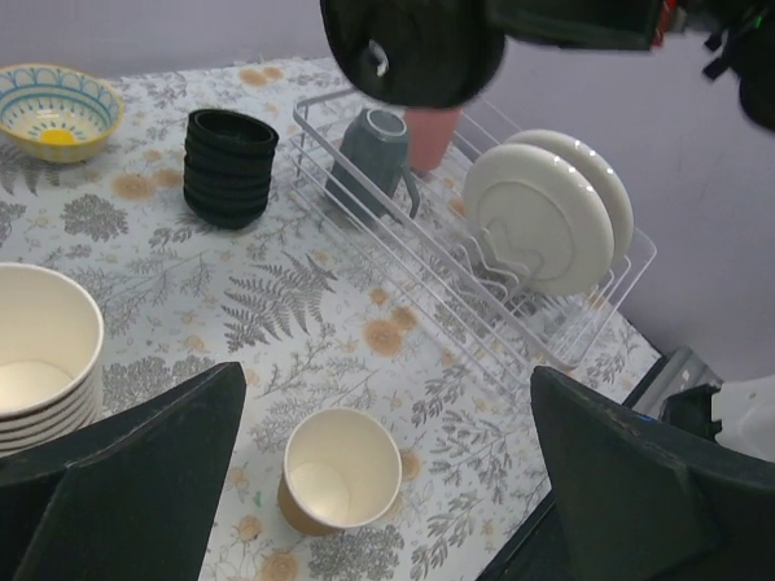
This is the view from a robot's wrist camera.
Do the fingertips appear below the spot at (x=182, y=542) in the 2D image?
Nope
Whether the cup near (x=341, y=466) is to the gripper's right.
Nope
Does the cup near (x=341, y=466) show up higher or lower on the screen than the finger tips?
Lower
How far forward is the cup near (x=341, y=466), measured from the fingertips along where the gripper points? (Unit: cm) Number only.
10.0
